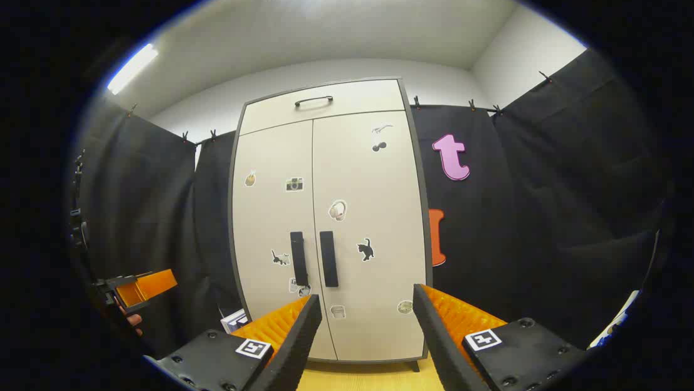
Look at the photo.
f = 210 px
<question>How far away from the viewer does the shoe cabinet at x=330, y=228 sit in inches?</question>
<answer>I'd estimate 17.8 inches.</answer>
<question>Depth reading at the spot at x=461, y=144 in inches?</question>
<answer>Maybe 30.0 inches.</answer>
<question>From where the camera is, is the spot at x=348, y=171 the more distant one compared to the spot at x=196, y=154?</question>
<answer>no</answer>
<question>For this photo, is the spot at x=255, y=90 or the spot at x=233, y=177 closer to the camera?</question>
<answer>That would be the spot at x=233, y=177.</answer>
